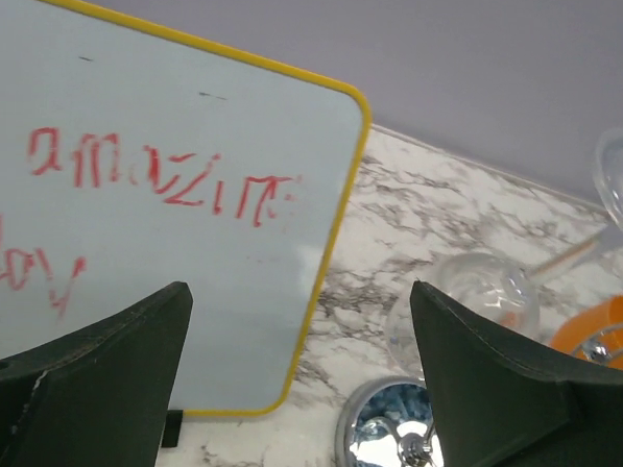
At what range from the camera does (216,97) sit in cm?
24.9

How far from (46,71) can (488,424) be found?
26.1 centimetres

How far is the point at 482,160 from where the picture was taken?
73.7cm

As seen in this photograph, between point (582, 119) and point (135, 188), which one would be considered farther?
point (582, 119)

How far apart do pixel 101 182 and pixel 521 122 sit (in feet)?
2.117

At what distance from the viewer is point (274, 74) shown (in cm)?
25.3

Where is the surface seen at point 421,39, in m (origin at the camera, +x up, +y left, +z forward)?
(0.266, -0.150, 0.556)

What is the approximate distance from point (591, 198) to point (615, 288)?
0.206m

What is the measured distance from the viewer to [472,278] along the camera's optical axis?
22.02 inches

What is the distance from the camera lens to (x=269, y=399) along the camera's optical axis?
349 millimetres

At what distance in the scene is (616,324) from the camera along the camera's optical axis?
14.67 inches

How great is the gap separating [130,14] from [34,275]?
1.443ft

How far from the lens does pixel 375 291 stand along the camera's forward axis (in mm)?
496

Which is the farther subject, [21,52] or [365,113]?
[365,113]

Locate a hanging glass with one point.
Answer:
[473, 291]

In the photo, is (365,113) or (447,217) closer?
(365,113)

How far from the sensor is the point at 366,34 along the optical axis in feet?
1.828

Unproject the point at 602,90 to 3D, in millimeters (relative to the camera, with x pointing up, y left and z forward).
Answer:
(216, -439, 604)
